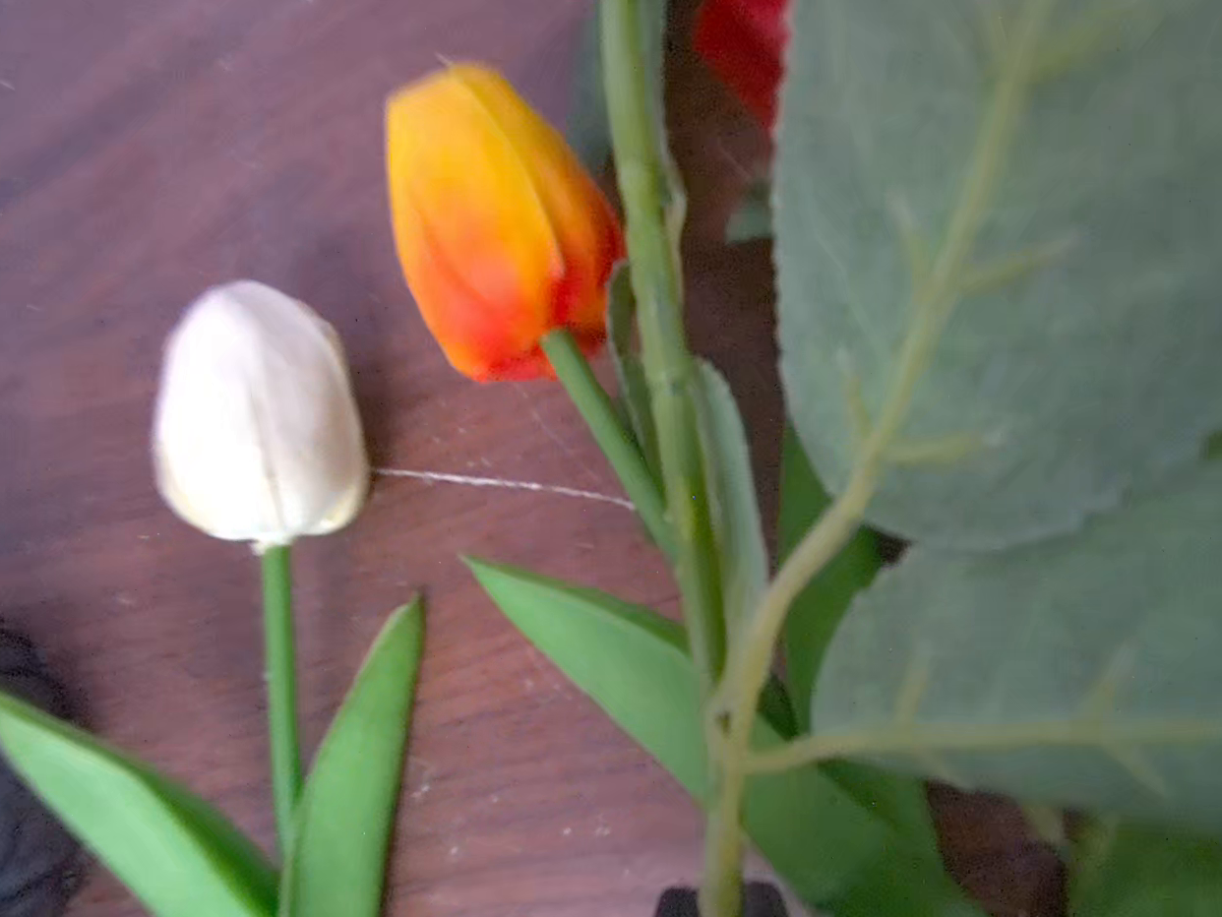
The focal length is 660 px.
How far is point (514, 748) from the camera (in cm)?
14.3
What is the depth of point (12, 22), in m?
0.210
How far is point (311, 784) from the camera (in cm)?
13.8
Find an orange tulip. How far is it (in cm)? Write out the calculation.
Position in the image: (495, 224)
Opposite edges: (422, 78), (553, 329)
Span in pixels = sqrt((553 - 422)^2 + (329 - 78)^2) = 283 px
Real span ≈ 4.3 cm
Distance from the camera = focal length * real span / span in pixels = 660 * 4.3 / 283 = 10.0 cm
